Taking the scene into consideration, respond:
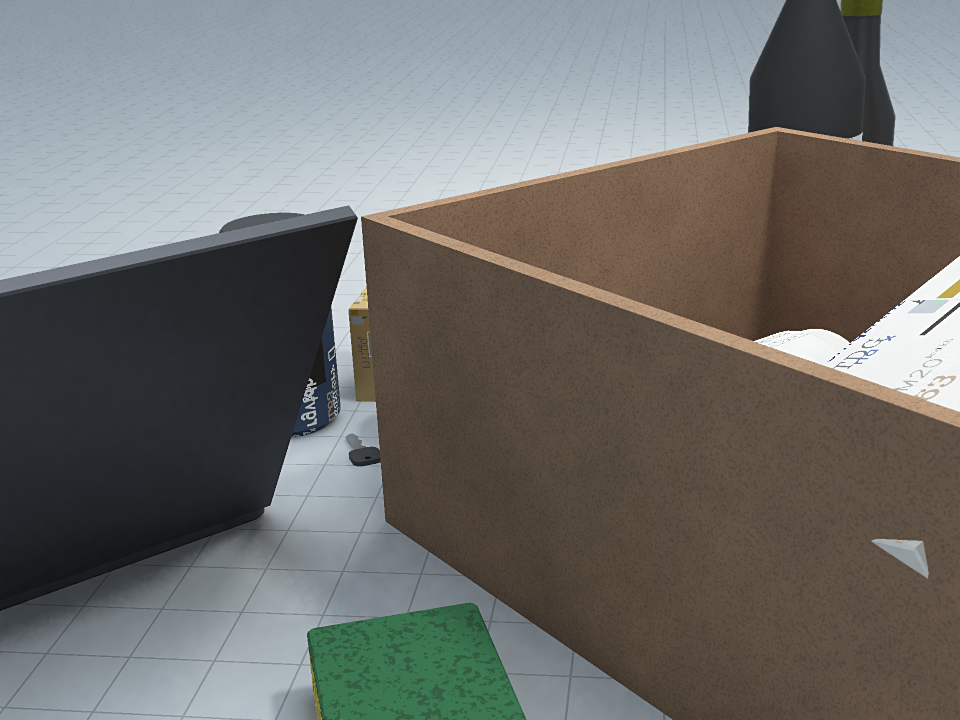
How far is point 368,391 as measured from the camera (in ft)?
2.75

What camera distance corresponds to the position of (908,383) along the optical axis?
49.0cm

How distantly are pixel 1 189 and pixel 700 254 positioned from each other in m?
1.02

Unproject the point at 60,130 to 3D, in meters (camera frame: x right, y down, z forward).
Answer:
(-0.611, -0.334, 1.841)

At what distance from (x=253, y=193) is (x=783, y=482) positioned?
107.3cm

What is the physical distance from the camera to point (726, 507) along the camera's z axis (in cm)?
45.7

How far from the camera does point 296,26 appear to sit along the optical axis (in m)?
2.99

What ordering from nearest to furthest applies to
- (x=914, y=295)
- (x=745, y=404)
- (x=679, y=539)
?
(x=745, y=404) → (x=679, y=539) → (x=914, y=295)

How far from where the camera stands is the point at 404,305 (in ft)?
2.00

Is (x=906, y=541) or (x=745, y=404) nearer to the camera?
(x=906, y=541)

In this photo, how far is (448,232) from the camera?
0.65m

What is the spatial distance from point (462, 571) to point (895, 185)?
327 millimetres

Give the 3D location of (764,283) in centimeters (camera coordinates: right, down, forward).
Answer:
(18.1, -4.9, 80.3)

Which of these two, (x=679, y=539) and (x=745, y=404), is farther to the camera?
(x=679, y=539)

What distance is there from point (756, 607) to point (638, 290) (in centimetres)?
30.9

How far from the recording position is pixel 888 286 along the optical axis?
0.73m

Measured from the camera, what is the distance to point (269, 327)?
22.19 inches

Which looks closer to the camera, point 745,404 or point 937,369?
point 745,404

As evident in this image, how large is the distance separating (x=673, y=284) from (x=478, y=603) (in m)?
0.25

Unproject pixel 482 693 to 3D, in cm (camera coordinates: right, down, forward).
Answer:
(0.1, 12.8, 48.5)

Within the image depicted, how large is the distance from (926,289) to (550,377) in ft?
0.59

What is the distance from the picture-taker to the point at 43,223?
1332 millimetres

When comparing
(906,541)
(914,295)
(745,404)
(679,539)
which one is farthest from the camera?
(914,295)
